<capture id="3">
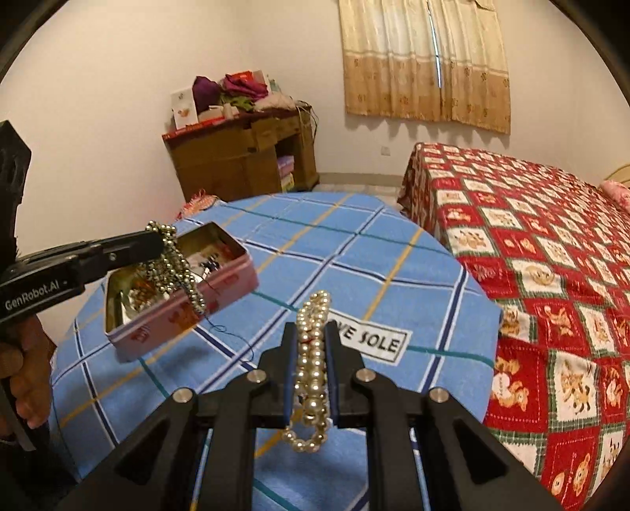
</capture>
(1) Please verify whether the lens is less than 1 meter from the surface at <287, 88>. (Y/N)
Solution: N.
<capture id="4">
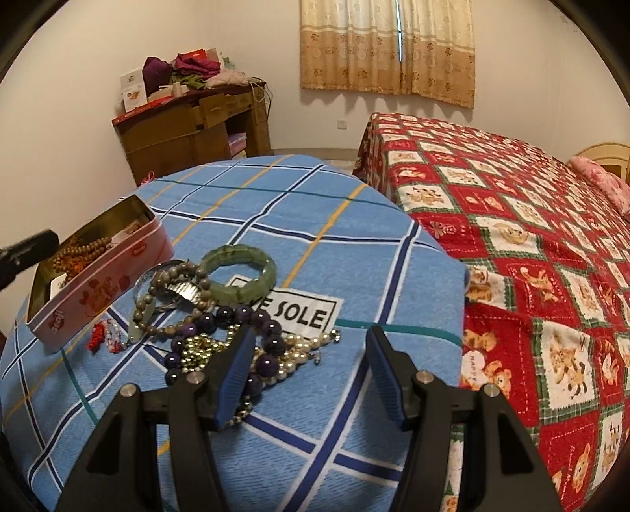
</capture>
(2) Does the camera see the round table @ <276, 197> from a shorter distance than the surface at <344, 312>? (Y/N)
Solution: N.
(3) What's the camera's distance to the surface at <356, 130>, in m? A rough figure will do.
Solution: I'd estimate 1.9 meters.
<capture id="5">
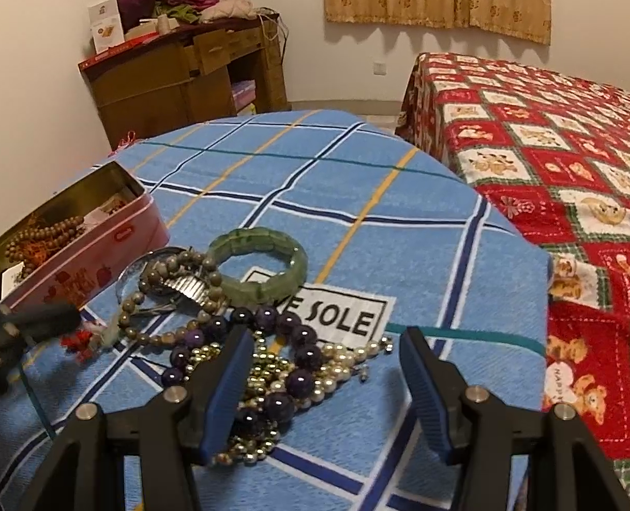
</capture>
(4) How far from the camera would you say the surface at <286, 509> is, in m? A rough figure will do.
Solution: I'd say 0.1 meters.
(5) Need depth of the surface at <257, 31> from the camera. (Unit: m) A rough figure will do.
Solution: Approximately 1.5 meters.
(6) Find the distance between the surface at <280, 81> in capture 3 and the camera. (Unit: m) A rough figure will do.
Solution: 1.7 meters or so.
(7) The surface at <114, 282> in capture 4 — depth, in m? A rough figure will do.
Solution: Looks like 0.2 meters.
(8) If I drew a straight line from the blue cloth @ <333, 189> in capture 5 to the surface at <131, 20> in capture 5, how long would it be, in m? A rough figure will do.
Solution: Roughly 1.5 meters in a straight line.
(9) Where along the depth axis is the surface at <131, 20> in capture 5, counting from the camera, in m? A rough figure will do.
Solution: I'd estimate 0.9 meters.
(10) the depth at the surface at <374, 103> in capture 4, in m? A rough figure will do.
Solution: The camera is 1.7 meters from the surface at <374, 103> in capture 4.
